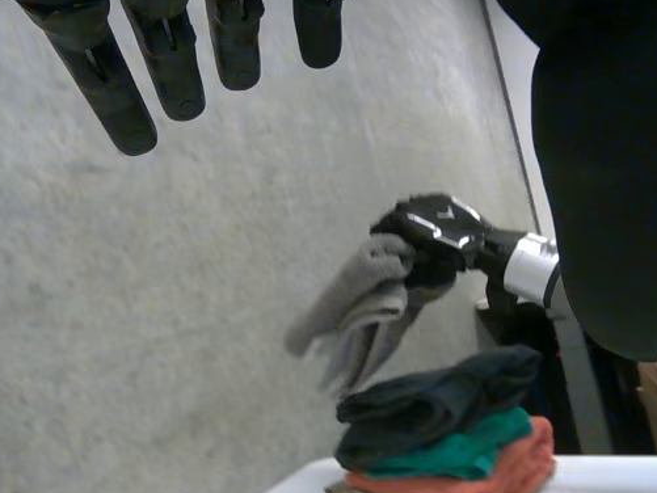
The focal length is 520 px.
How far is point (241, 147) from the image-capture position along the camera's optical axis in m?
1.02

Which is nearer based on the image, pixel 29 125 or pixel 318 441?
pixel 29 125

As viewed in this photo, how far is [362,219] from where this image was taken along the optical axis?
52.01 inches

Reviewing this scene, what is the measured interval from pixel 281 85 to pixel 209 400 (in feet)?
2.32

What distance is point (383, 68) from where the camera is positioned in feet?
5.31

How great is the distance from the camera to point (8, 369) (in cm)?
60.4

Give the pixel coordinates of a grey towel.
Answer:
(356, 306)

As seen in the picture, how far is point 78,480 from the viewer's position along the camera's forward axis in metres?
0.63

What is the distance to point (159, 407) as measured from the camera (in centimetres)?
74.7

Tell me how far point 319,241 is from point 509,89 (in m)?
2.11

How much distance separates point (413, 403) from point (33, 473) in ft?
1.49

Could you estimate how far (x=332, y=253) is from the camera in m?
1.18

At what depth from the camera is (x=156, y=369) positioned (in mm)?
758

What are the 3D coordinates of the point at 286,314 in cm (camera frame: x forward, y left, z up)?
(101.3, 8.2, -13.4)

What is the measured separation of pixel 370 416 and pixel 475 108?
6.473ft

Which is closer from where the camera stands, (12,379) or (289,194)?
(12,379)

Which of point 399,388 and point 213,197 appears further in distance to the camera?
point 213,197

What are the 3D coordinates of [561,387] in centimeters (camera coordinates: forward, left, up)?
(184.4, -85.6, -51.7)
